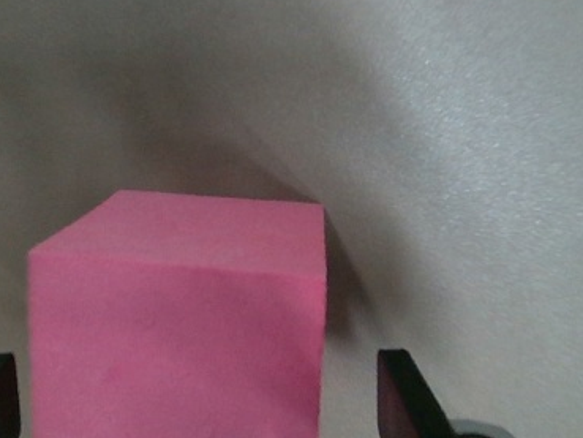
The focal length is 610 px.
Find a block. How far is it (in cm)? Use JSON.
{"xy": [177, 307], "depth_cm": 11.2}
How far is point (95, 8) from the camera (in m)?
0.167
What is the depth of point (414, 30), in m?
0.159
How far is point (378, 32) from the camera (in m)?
0.160
